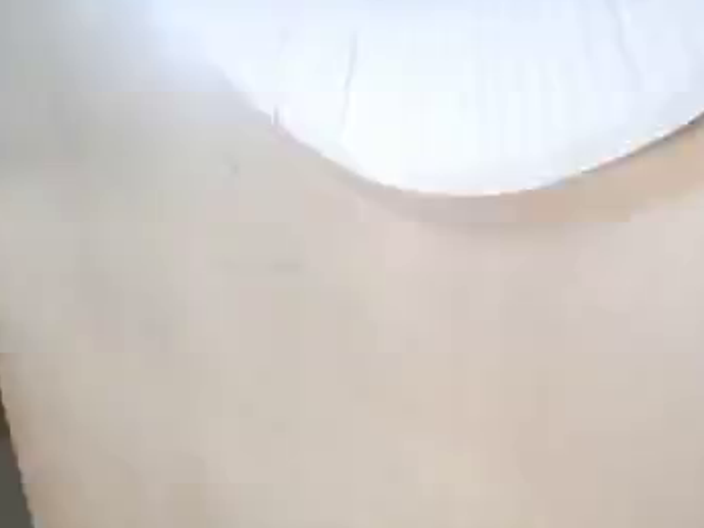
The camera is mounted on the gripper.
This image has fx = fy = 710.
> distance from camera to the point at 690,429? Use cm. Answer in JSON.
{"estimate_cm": 9.5}
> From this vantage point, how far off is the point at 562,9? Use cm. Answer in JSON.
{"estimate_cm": 10.0}
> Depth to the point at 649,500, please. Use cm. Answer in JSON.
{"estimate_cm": 10.1}
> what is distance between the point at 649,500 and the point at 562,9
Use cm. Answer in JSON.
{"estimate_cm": 7.1}
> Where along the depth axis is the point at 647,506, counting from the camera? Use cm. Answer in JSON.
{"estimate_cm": 10.2}
